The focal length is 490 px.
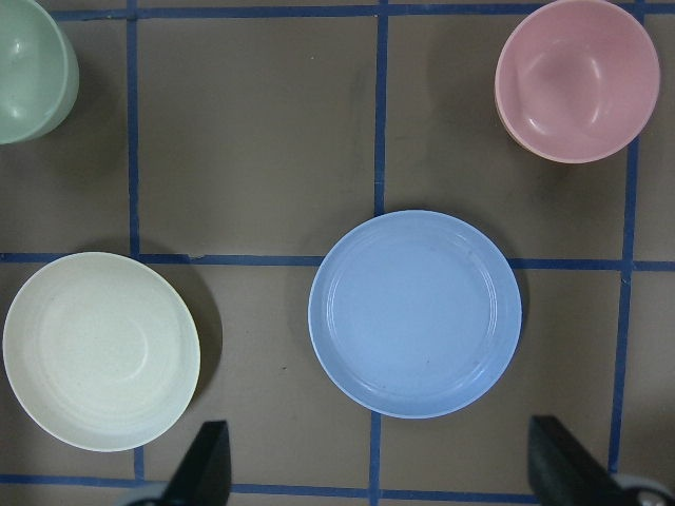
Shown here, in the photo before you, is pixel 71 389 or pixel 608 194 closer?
pixel 608 194

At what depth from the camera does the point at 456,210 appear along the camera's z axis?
48.1cm

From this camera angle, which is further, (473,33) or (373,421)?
(373,421)

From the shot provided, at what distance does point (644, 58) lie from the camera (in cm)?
41.5

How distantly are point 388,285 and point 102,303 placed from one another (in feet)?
0.947

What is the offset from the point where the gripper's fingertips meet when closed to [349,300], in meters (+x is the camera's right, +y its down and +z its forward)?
(-0.002, -0.010, 0.325)

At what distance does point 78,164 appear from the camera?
495 mm

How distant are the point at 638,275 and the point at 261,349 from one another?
380 mm

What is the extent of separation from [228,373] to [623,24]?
1.594ft

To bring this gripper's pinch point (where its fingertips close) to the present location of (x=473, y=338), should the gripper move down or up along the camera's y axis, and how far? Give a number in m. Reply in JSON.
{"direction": "down", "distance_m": 0.027}

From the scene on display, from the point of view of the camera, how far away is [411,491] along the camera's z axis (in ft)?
1.661

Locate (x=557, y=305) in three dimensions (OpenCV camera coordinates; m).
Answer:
(0.214, 0.051, 0.483)

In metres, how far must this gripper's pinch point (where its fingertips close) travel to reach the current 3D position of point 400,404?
0.341

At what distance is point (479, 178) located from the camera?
0.477 metres

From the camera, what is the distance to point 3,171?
0.500 meters

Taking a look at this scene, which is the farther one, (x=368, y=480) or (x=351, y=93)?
(x=368, y=480)

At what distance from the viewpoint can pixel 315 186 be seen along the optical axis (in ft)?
1.594

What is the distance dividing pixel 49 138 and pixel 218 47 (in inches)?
7.71

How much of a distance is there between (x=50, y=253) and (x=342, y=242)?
30.3cm

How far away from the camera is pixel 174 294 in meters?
0.472

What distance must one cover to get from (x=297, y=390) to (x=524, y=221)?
0.283m

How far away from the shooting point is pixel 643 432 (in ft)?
1.601

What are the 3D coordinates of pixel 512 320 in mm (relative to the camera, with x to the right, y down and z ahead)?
(165, 65, 469)

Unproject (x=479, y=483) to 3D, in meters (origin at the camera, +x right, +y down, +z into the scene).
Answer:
(0.143, 0.236, 0.502)

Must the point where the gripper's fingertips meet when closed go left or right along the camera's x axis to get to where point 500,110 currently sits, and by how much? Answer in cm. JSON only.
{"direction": "right", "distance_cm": 12.5}
